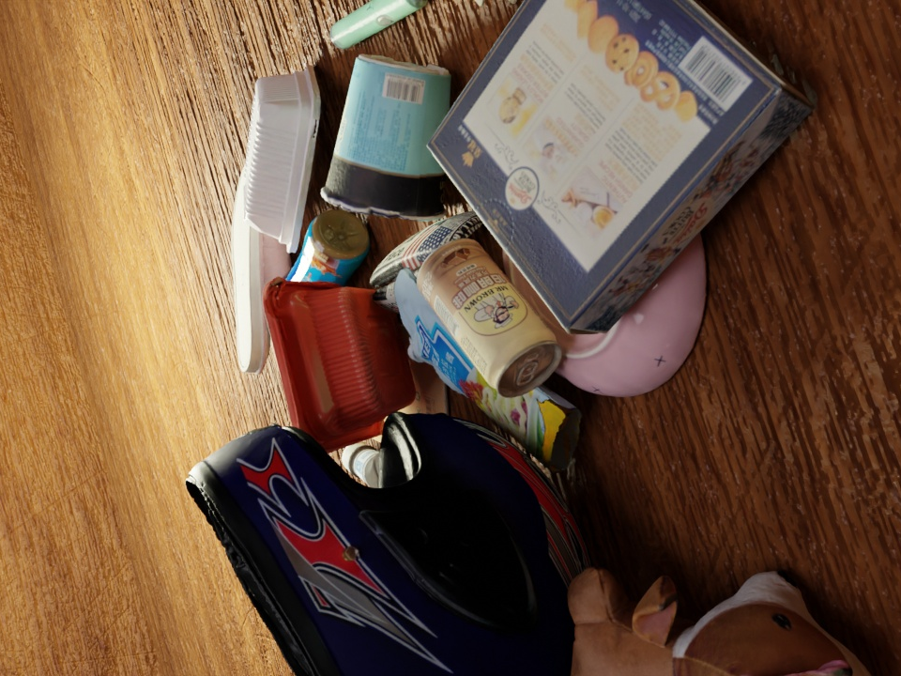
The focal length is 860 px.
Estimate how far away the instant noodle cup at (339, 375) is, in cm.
81.5
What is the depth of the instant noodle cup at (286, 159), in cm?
90.4
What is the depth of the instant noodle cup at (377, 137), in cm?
72.4
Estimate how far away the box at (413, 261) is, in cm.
75.6
